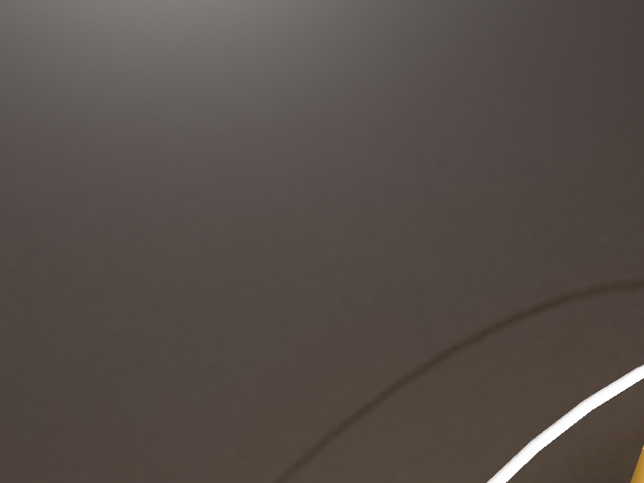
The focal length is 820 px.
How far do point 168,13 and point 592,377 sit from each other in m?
0.37

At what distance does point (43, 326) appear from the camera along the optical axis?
280 mm

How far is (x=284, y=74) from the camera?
0.27 m

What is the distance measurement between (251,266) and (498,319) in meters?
0.16

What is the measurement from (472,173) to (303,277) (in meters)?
0.09

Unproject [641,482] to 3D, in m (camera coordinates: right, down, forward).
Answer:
(0.258, 0.195, 0.647)

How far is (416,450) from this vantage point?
0.44m

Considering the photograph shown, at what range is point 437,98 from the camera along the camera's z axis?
0.31 metres

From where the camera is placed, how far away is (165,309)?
302 millimetres

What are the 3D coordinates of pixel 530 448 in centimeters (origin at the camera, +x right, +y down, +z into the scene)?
(8.2, 8.2, 31.8)

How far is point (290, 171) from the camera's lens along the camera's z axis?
0.30 meters

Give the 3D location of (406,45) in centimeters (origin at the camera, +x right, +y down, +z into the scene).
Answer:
(3.0, -7.1, 29.3)

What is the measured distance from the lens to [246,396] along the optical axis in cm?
34.9

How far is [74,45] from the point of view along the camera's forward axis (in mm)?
234

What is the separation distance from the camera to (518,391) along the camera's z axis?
18.27 inches
